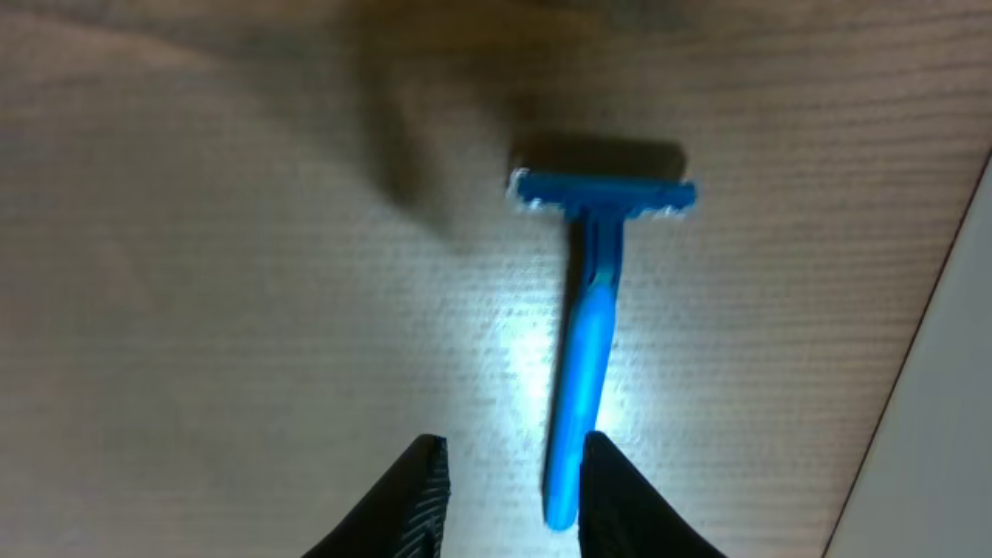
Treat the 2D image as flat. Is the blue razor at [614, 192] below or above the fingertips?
above
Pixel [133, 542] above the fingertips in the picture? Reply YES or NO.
NO
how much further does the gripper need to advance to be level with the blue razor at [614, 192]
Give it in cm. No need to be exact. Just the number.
4
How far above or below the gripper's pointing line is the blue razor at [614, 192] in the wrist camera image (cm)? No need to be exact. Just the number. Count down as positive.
-4
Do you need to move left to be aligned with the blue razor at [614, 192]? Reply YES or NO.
NO
